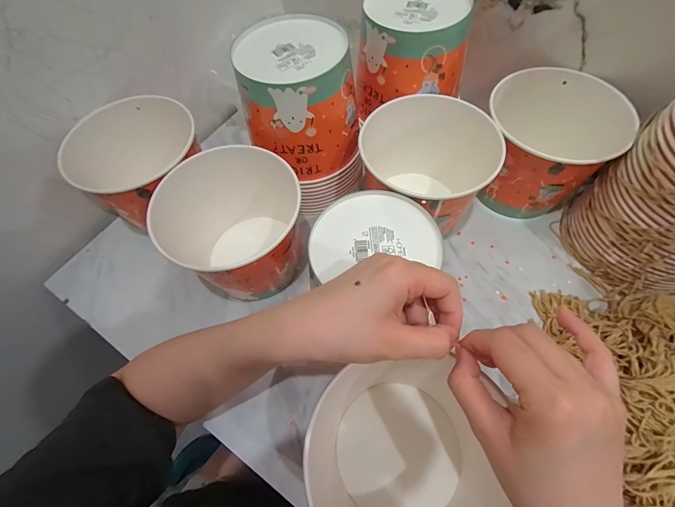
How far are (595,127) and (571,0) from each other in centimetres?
15.5

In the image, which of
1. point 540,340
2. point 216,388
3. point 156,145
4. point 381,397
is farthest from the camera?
point 156,145

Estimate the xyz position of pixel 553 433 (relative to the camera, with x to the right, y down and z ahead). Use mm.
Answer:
(115, 95, 173)

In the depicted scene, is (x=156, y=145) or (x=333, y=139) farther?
(x=156, y=145)

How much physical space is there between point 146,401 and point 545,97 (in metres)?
0.58

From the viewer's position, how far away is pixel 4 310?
47.4 centimetres

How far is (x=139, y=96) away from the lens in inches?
17.80

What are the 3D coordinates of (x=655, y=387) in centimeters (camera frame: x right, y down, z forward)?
(28.6, 12.0, 29.4)

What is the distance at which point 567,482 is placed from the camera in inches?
6.79

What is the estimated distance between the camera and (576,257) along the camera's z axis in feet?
1.45

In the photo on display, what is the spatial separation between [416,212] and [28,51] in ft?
1.48

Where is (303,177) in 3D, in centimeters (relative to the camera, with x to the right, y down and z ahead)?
(-4.5, -10.1, 43.2)

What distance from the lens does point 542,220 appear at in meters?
0.47

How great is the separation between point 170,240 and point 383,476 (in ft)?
1.18

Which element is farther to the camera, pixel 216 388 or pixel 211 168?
pixel 211 168

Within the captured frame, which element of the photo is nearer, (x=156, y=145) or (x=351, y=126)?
(x=351, y=126)

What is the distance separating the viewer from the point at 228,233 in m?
0.48

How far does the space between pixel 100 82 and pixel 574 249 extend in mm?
665

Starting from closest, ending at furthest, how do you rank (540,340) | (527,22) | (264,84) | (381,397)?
(540,340)
(264,84)
(381,397)
(527,22)

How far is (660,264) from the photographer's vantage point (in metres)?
0.36

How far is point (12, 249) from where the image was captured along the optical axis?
1.459ft

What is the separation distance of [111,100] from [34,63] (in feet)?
0.28

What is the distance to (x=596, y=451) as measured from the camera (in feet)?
0.57
